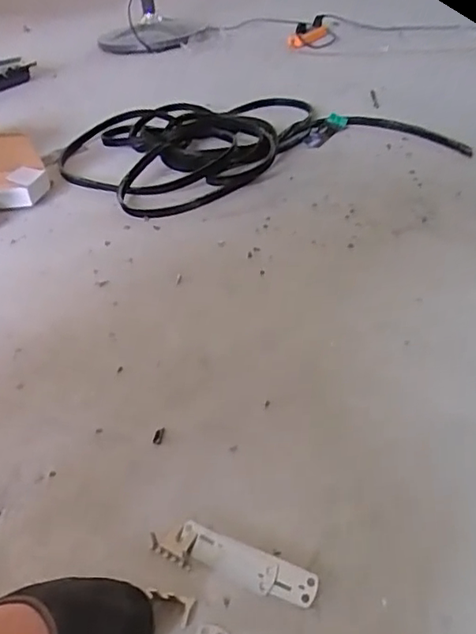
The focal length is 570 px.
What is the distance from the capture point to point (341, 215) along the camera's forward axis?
39.14 inches

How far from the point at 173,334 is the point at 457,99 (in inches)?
40.96

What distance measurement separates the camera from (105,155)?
53.37 inches

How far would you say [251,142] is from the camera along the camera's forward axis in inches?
49.40

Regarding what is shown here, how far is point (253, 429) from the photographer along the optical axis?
0.609 m

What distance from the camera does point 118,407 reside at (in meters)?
0.646

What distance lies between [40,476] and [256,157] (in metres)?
0.788

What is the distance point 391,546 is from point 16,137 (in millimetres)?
994

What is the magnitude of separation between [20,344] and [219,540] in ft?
1.328

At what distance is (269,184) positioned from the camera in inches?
44.09

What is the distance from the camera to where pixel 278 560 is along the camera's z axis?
48.5cm

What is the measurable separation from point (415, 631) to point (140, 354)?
1.457 feet

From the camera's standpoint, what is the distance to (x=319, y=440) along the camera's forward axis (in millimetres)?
589

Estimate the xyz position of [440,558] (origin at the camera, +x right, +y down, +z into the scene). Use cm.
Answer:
(17.0, 20.4, 48.2)

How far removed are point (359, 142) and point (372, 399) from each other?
73.0 cm

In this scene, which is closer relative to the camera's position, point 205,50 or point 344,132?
point 344,132

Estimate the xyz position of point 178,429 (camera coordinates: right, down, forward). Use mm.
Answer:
(-64, 122, 618)

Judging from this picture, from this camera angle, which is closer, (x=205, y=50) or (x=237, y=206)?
(x=237, y=206)

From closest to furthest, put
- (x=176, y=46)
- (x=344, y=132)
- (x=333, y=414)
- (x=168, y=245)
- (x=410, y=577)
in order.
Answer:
1. (x=410, y=577)
2. (x=333, y=414)
3. (x=168, y=245)
4. (x=344, y=132)
5. (x=176, y=46)

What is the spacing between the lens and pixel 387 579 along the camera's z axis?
1.543 feet

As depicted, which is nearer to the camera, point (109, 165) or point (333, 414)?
point (333, 414)

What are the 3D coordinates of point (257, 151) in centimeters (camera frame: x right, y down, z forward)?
(4.1, -34.1, 117.8)

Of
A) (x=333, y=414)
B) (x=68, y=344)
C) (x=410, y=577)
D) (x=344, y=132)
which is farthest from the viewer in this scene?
(x=344, y=132)
